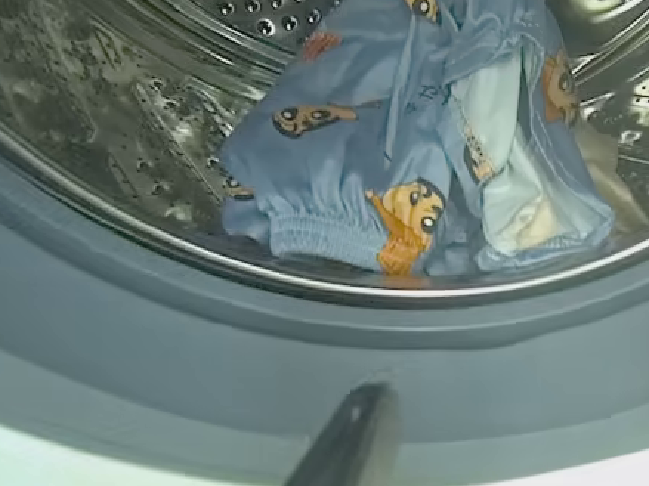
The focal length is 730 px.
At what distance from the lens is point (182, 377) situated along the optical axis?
0.22 m

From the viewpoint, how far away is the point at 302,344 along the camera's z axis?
0.26 m

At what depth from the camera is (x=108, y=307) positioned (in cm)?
22.0

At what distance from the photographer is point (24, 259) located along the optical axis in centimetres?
20.5

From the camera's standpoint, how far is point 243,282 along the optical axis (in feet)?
0.86

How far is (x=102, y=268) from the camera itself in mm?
226

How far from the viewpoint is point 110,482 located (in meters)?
0.22

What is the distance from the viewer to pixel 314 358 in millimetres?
255
